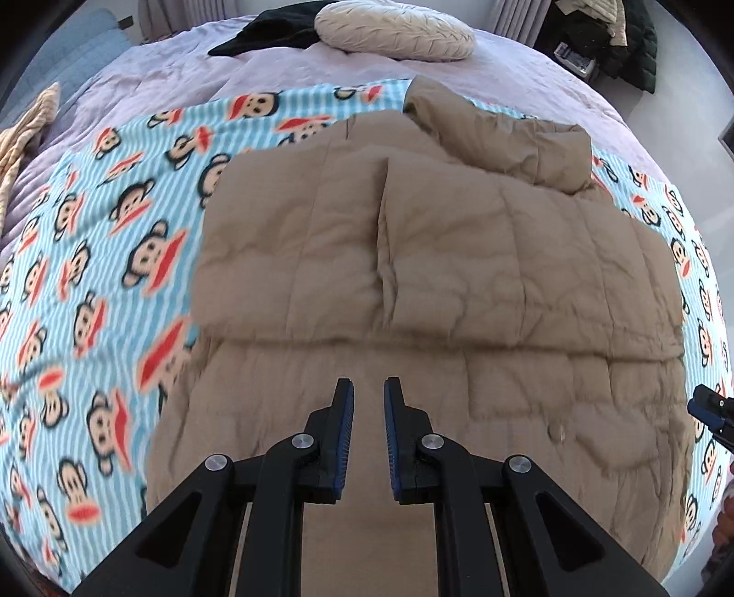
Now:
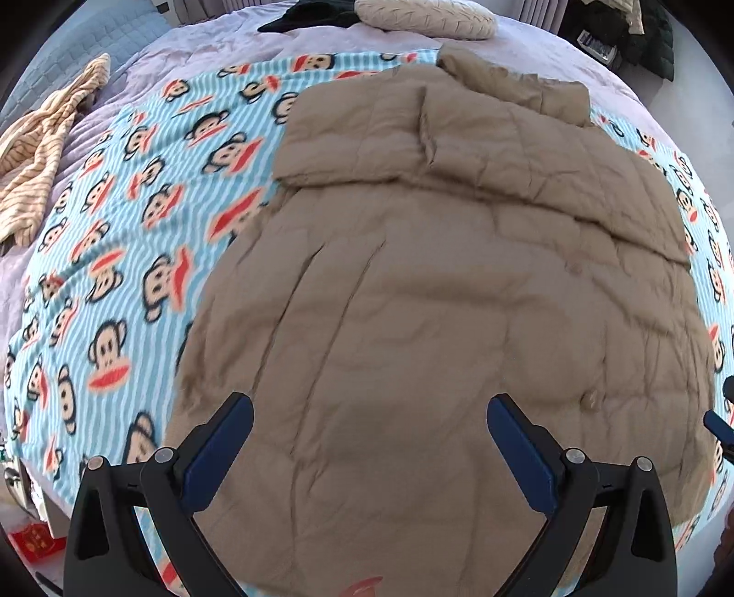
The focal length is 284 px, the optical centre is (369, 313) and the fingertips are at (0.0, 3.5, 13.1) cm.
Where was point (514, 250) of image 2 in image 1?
[490, 436]
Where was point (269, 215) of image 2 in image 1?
[195, 374]
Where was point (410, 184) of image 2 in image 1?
[361, 345]
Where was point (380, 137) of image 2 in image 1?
[321, 261]
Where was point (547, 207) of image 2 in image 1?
[537, 349]
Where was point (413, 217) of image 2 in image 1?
[363, 405]
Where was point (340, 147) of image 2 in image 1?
[267, 287]
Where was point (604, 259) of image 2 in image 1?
[595, 396]
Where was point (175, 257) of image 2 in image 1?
[111, 399]
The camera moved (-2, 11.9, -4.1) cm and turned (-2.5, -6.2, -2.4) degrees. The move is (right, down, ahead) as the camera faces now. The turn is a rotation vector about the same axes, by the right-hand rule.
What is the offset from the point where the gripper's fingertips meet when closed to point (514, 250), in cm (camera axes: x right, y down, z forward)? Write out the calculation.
Match in image 1: (490, 436)
Lens distortion: too large to triangulate
Depth by eye ≈ 18.2 cm
Right of the camera ≈ 10.4 cm
Down from the camera ≈ -4.5 cm
Offset = (right, down, depth) - fingertips = (10.4, -4.5, 18.2) - (0.0, 3.5, 13.1) = (10.4, -8.0, 5.1) cm
Between the fingers? no
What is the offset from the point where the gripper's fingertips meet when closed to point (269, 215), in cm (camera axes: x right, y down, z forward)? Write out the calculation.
Match in image 1: (195, 374)
Lens distortion: too large to triangulate
Depth by eye ≈ 23.0 cm
Right of the camera ≈ -8.9 cm
Down from the camera ≈ -8.7 cm
Offset = (right, down, depth) - fingertips = (-8.9, -8.7, 23.0) - (0.0, 3.5, 13.1) = (-8.9, -12.2, 9.9) cm
Between the fingers? no
